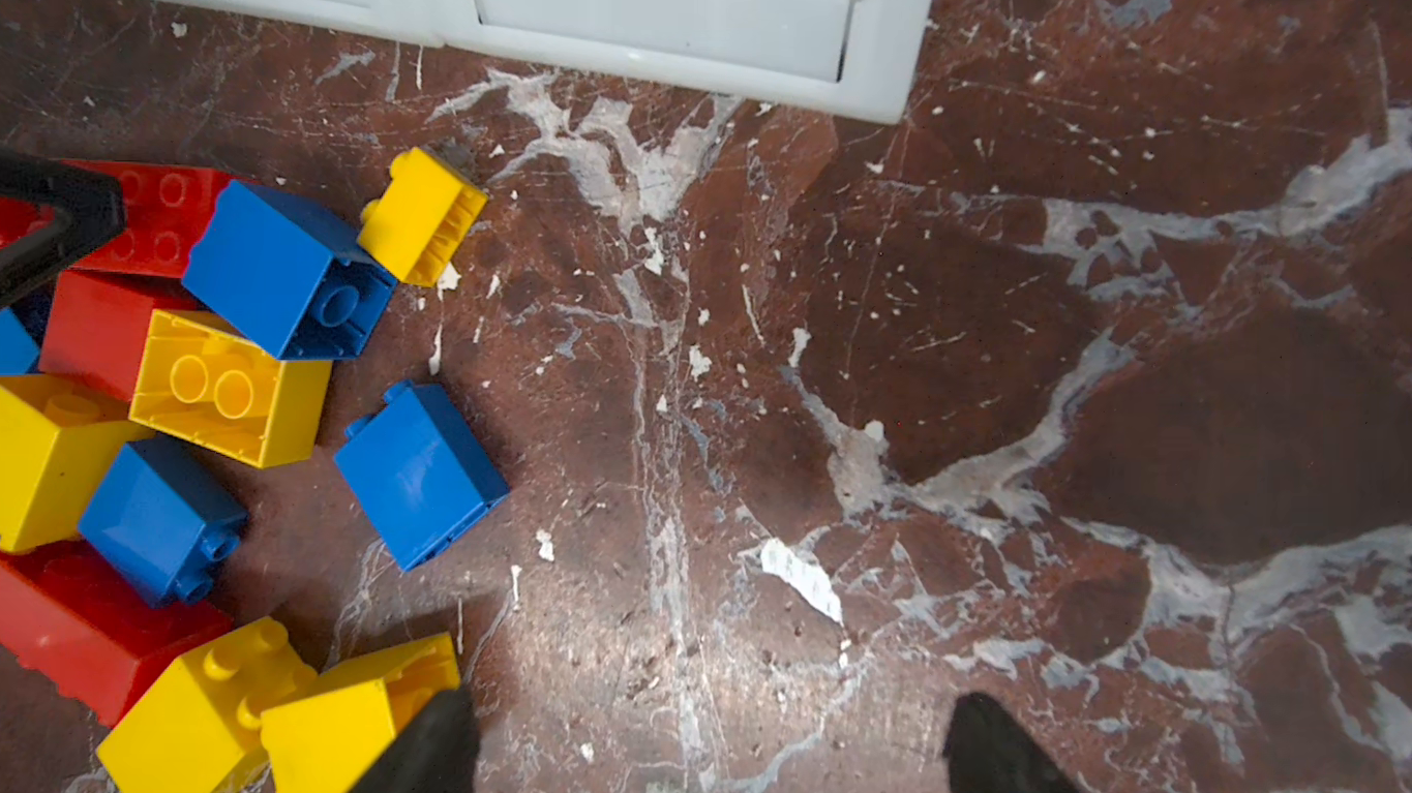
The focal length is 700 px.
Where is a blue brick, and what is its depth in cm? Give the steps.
Pixel: (164, 523)
Edge pixels: (111, 467), (210, 570)
Apparent span = sqrt((210 - 111)**2 + (570 - 467)**2) = 143 px
True span ~ 4.3 cm
Distance from the camera = focal length * true span / apparent span = 700 * 4.3 / 143 = 21.0 cm
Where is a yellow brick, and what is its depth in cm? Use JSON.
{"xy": [48, 433], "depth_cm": 20.4}
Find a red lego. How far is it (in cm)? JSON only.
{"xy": [55, 606], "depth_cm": 20.3}
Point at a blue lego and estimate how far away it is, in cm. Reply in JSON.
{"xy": [282, 270], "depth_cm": 18.9}
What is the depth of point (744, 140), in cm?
19.6
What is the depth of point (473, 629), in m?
0.208
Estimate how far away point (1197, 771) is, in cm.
16.9
